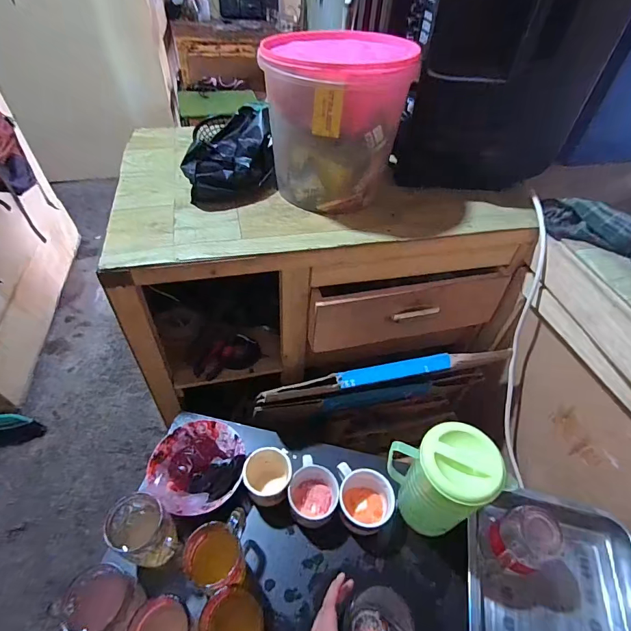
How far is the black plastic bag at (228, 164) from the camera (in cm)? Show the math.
Edge pixels: (242, 106), (242, 205)
True size ≈ 19.2 cm
Size in pixels = 205 - 106 = 99 px
Focal length ≈ 390 px
Distance = focal length · true size / size in pixels = 390 · 19.2 / 99 = 75.6 cm
